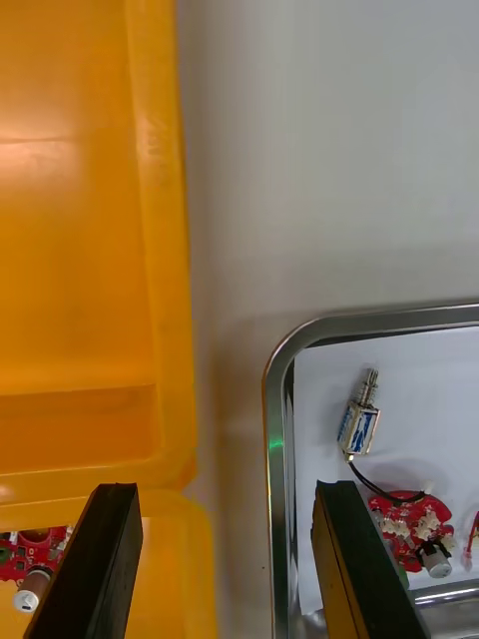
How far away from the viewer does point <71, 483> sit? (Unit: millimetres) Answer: 170
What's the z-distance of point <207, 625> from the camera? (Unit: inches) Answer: 7.8
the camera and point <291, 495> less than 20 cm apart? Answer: No
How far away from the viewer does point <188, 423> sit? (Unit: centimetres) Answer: 16.8
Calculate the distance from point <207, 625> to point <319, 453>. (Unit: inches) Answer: 4.4
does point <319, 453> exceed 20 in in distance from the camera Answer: No
